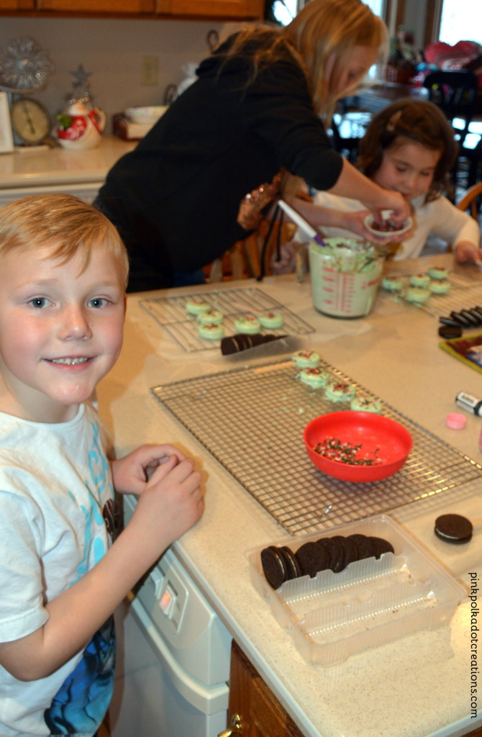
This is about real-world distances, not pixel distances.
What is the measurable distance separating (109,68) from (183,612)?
8.94 feet

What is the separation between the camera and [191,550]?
821 mm

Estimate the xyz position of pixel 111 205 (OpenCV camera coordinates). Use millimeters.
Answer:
(-324, -407, 1737)

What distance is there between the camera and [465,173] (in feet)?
20.3

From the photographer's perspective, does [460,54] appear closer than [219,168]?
No

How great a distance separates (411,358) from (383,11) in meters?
6.46

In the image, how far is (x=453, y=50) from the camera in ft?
19.0

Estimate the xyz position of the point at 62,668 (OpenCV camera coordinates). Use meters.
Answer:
(-0.22, 0.37, 0.85)

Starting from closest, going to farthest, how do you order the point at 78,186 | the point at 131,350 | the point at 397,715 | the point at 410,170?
the point at 397,715 < the point at 131,350 < the point at 410,170 < the point at 78,186

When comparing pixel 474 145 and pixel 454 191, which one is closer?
pixel 454 191

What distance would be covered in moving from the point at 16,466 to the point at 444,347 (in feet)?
2.97

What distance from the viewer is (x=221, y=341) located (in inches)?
52.6

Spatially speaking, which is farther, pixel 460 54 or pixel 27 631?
pixel 460 54

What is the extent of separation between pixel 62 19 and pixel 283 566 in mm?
2760

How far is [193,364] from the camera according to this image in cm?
127

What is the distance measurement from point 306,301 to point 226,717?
0.95 meters

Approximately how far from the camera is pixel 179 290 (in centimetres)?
161

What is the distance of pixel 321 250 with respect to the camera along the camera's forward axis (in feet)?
4.93

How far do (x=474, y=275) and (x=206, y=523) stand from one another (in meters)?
1.24

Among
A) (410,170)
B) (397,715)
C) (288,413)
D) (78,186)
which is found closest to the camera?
(397,715)

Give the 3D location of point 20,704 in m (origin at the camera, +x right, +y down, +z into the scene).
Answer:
(-0.26, 0.40, 0.83)

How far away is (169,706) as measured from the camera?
95cm

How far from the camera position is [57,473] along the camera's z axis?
0.81 metres
